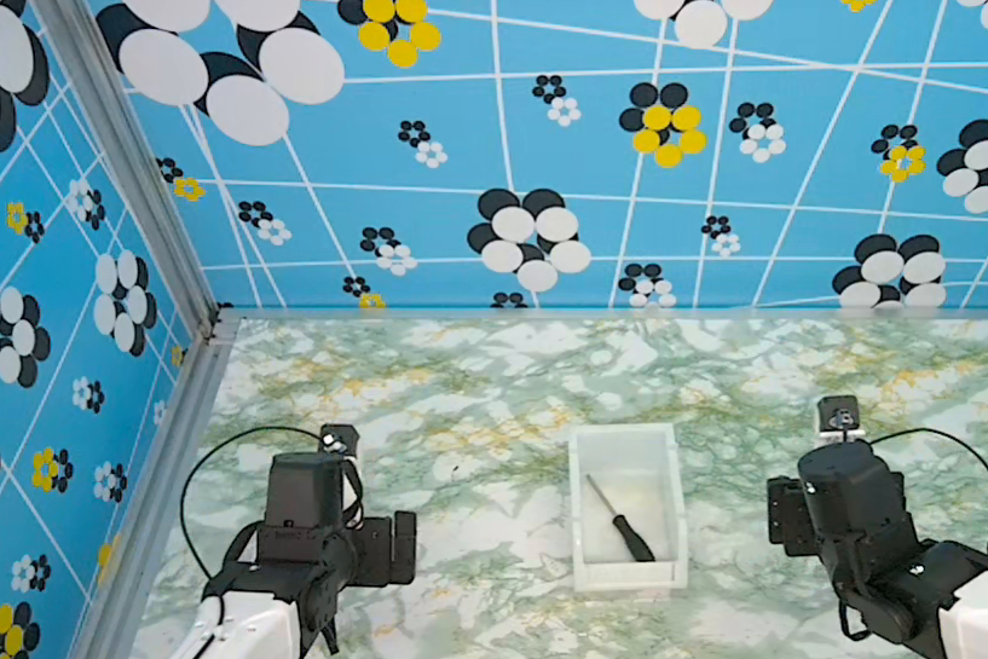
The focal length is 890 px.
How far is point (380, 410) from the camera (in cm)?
112.5
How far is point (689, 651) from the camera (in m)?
0.921
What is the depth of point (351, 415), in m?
1.118
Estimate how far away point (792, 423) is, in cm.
111.2
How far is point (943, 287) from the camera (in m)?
1.232
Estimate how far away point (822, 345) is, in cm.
119.2
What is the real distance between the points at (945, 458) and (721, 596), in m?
0.339
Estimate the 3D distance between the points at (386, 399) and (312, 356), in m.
0.130
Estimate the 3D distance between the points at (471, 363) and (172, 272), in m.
0.416
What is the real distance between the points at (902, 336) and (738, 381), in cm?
24.4
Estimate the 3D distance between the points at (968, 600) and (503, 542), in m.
0.535
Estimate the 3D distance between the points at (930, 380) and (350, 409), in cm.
74.6
